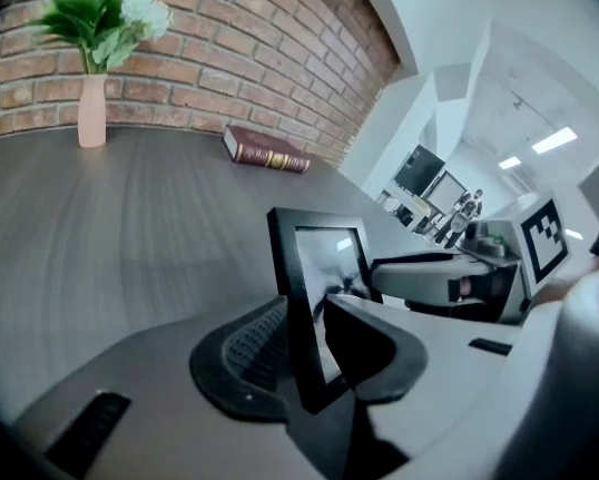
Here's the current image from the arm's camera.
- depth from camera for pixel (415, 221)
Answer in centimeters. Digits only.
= 132.3
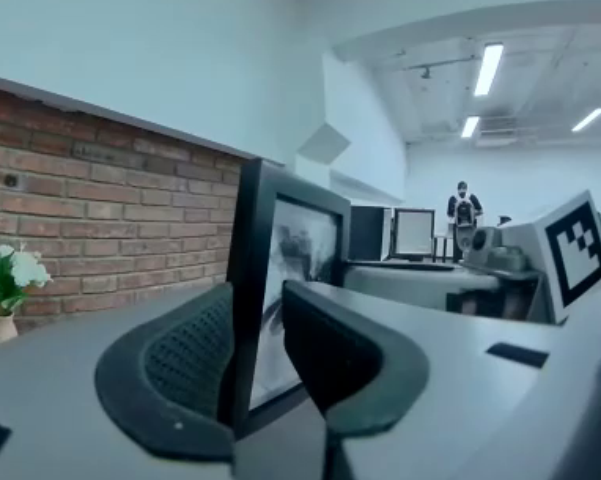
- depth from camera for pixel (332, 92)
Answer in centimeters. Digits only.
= 112.1
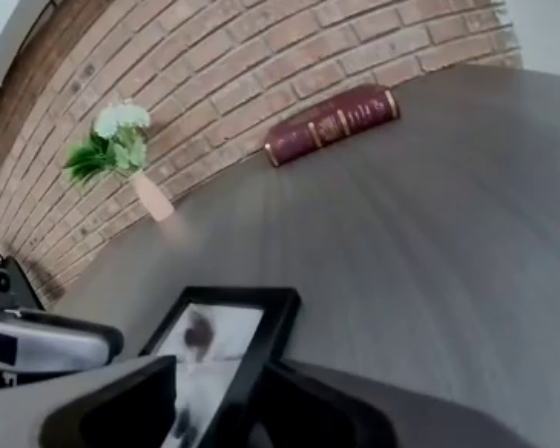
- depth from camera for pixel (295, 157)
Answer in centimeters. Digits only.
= 39.9
